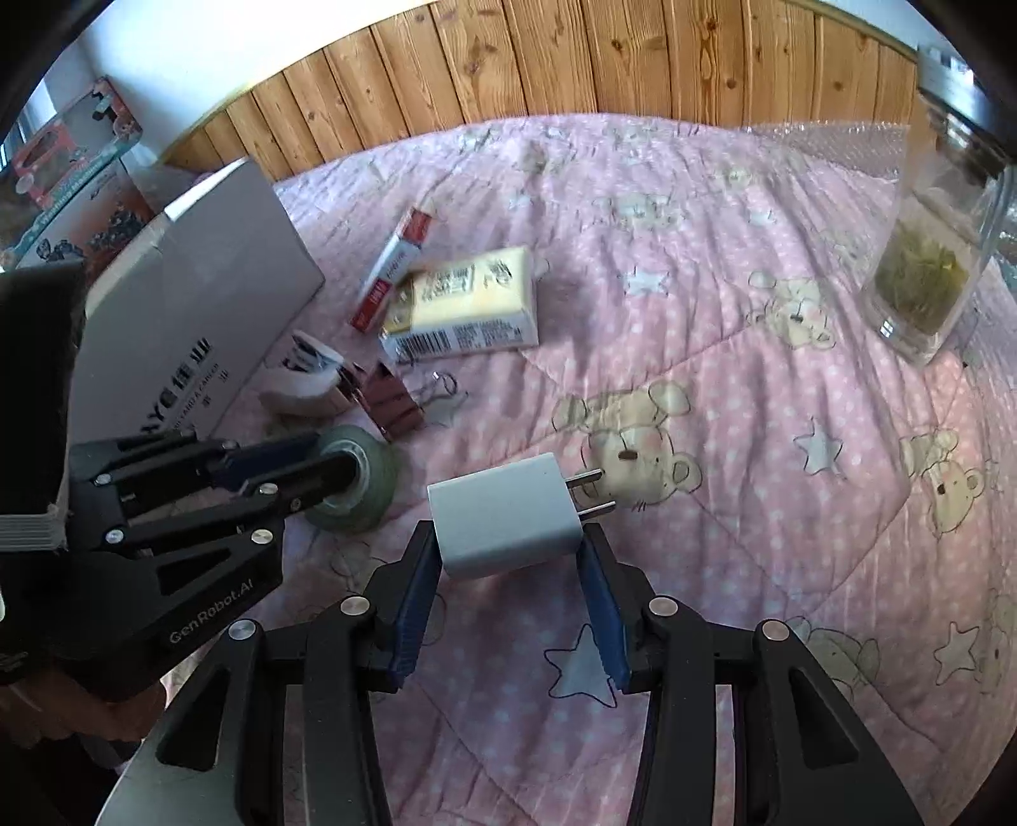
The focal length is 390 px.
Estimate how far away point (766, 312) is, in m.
0.166
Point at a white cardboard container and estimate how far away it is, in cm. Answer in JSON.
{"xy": [192, 305], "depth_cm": 16.7}
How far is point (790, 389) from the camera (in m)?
0.143
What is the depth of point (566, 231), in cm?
23.0
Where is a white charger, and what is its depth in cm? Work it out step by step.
Position in the image: (506, 517)
Opposite edges: (509, 464), (537, 563)
Span in the image = √((537 - 509)² + (563 - 464)²) = 103 px
Real span ≈ 3.1 cm
Depth = focal length · real span / span in the image = 390 · 3.1 / 103 = 11.7 cm
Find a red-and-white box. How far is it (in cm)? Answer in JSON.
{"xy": [404, 244], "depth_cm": 17.0}
